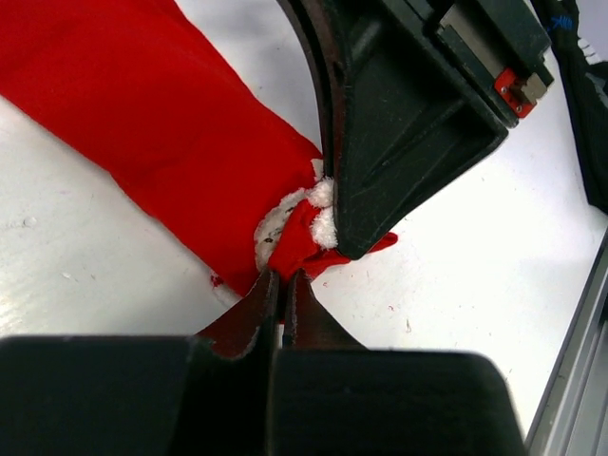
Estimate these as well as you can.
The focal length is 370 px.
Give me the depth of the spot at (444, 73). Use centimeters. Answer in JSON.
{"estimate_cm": 11.6}
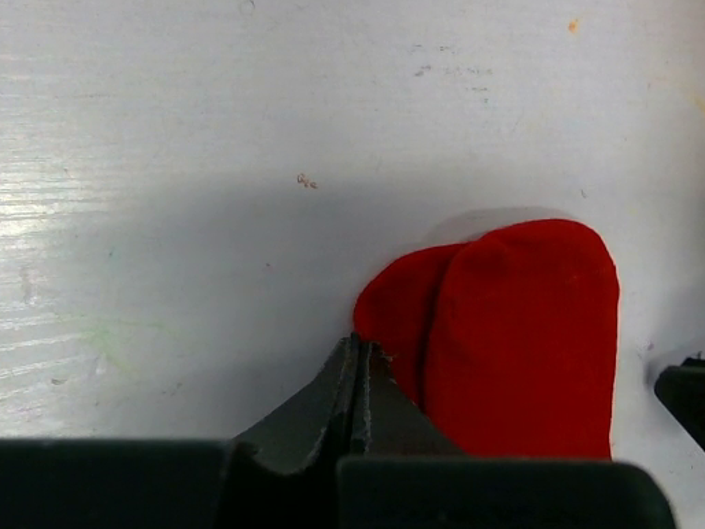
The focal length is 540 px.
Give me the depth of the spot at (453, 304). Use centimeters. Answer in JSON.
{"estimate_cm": 15.6}
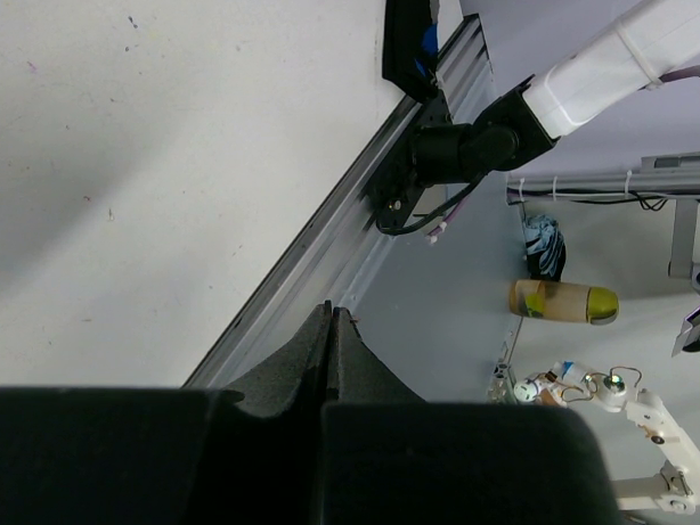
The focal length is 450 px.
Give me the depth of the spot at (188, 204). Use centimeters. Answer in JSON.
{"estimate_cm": 28.3}
